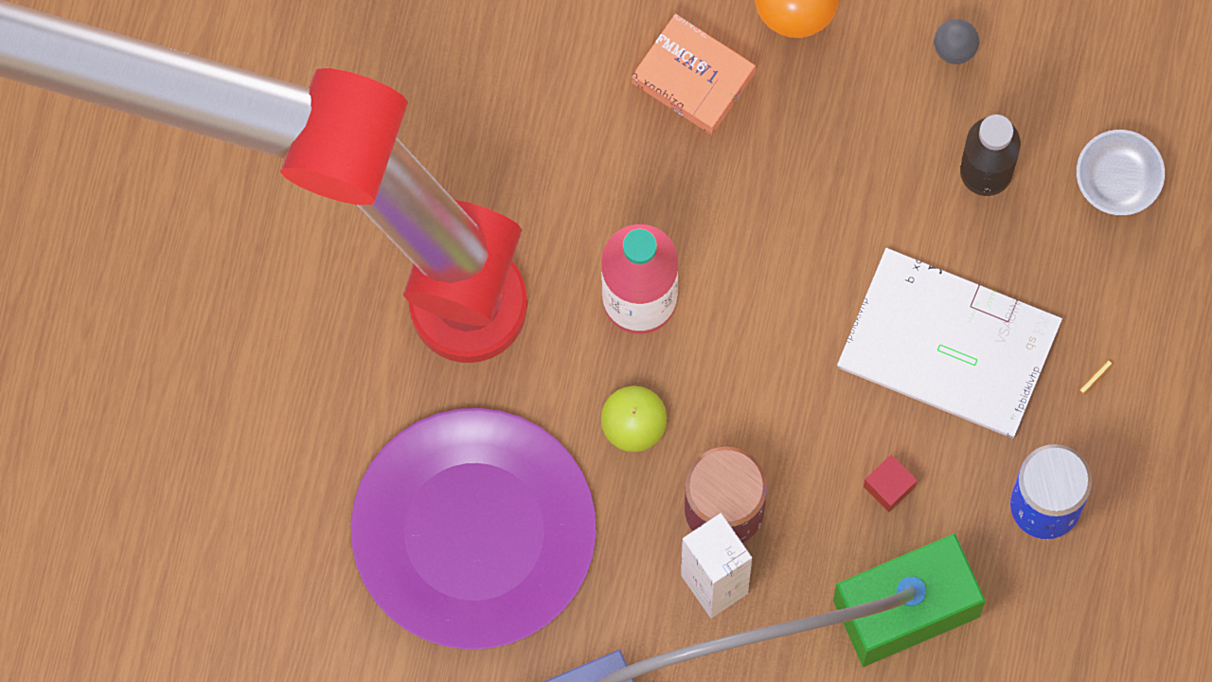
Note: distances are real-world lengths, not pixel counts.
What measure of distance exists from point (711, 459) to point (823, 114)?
1.264ft

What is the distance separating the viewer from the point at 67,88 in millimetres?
4554

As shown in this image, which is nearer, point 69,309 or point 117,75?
point 117,75

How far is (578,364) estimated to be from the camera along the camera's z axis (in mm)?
5001

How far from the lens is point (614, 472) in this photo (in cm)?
497.9

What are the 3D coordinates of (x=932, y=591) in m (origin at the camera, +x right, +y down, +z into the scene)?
(0.295, 0.226, 4.858)

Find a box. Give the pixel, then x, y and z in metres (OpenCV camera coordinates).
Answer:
(716, 565), at (0.098, 0.199, 4.771)

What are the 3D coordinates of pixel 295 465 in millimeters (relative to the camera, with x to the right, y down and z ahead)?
(-287, 115, 4982)

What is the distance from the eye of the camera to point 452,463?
4.976m

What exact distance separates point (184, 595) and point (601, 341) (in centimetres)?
45.3

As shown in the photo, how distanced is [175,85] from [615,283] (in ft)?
1.734

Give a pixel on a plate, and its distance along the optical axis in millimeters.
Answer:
(472,529), 4964 millimeters

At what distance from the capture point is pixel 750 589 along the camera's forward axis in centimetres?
495.4

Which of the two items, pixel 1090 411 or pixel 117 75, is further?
pixel 1090 411

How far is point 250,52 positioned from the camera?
5.069 m

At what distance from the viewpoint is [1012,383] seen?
16.350 feet

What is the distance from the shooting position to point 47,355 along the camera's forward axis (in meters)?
5.006

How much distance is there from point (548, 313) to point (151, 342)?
37.0 cm
